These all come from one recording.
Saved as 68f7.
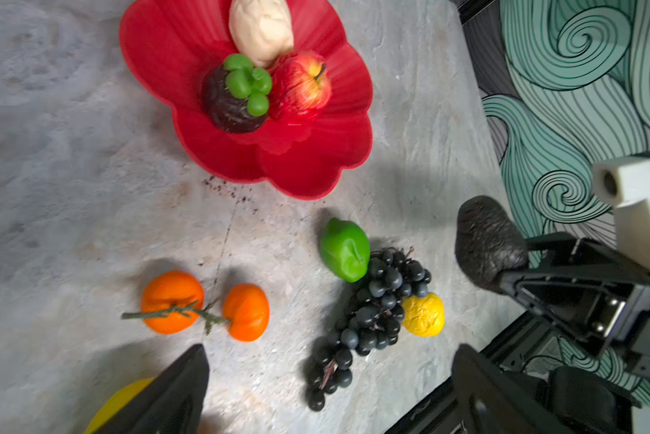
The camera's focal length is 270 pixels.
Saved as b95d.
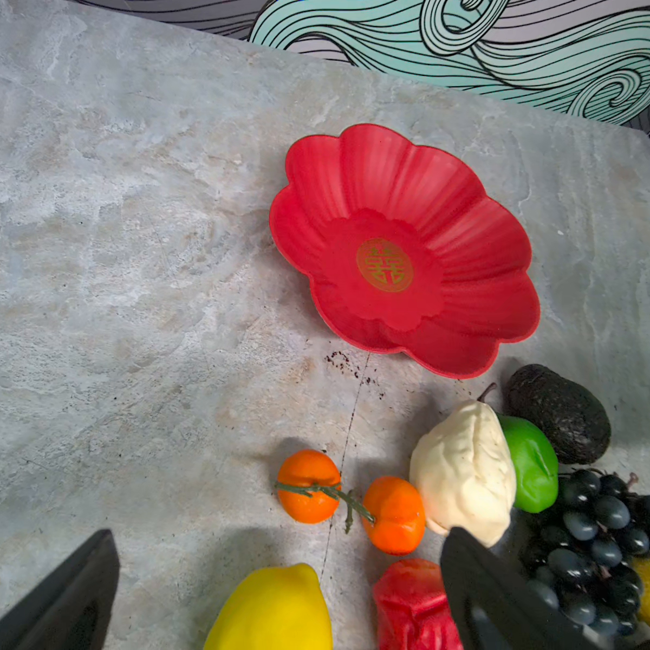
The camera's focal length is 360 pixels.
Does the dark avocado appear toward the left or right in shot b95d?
right
